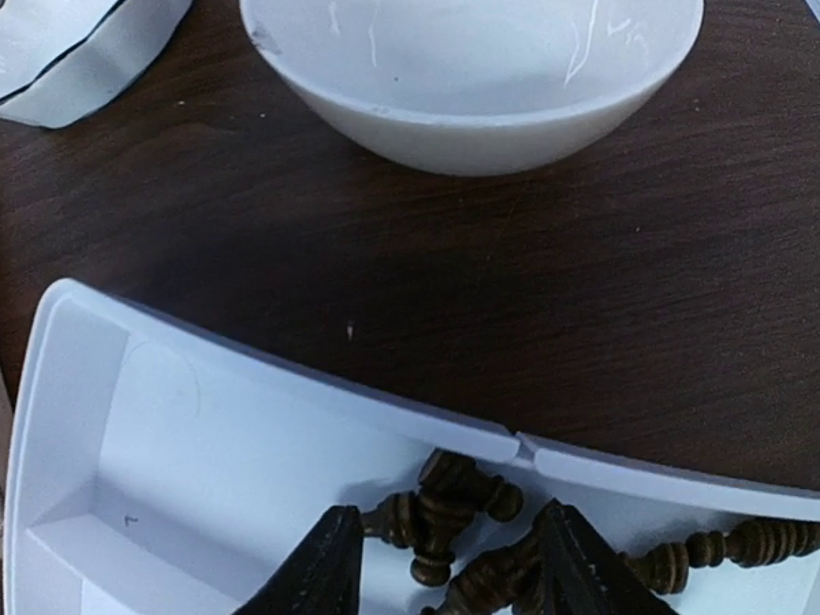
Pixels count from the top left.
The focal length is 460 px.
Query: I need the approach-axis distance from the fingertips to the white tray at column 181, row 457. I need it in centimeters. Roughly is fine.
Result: 3
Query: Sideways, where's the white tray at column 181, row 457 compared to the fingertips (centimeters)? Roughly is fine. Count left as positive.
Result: 9
